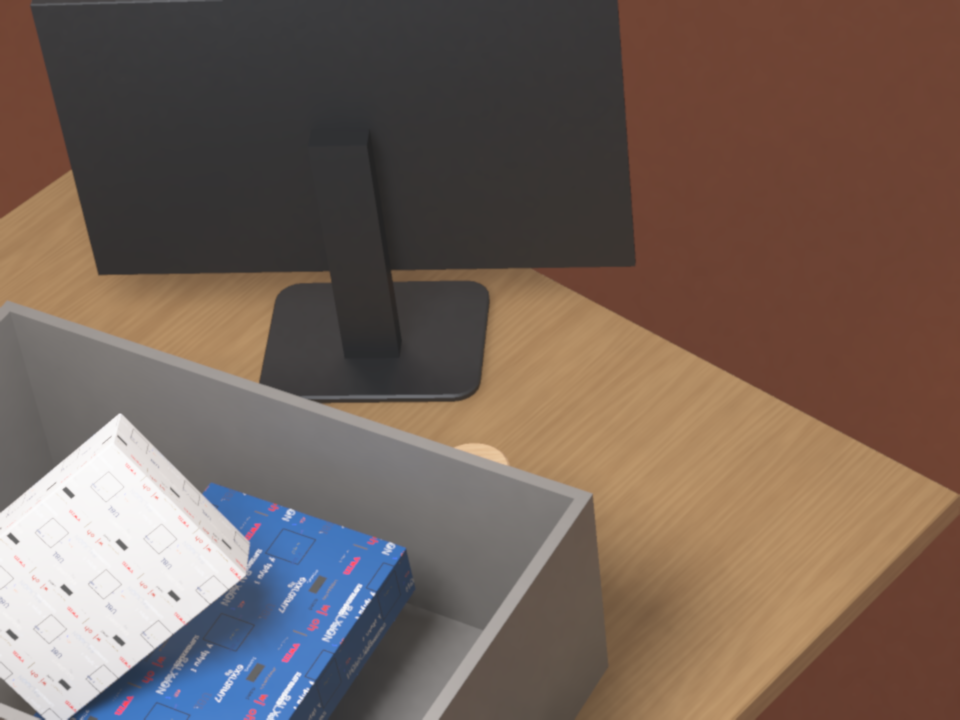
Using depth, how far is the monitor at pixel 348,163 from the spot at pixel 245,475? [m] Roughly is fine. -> 0.3
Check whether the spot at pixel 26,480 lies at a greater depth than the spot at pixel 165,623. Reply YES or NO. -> YES
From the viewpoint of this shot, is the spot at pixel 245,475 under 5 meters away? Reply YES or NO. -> YES
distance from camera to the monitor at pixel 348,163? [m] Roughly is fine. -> 2.5
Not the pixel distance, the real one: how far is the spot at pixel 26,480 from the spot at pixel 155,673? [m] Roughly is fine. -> 0.4
